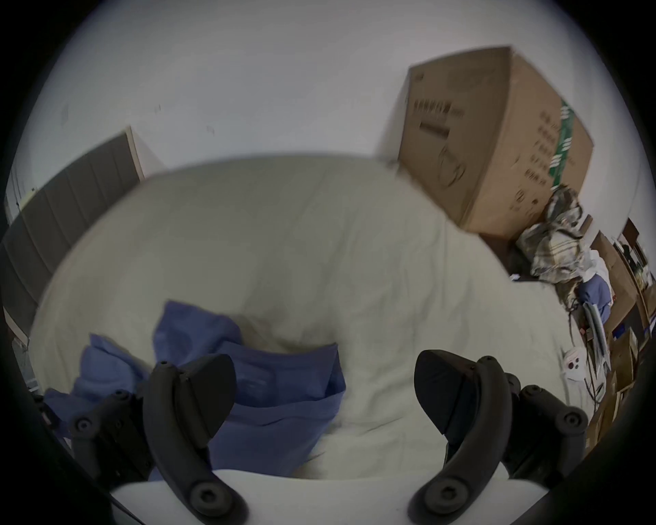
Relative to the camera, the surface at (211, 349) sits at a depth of 17.4 cm.
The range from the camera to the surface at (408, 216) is 41.3 cm.
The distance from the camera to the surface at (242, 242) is 32.0 cm.
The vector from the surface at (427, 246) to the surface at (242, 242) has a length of 34.0 cm.
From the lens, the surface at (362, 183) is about 52.7 cm away.
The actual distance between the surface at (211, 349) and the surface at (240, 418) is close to 8.0 cm.
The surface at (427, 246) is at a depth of 34.0 cm.
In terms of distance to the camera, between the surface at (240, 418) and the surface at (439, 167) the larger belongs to the surface at (439, 167).
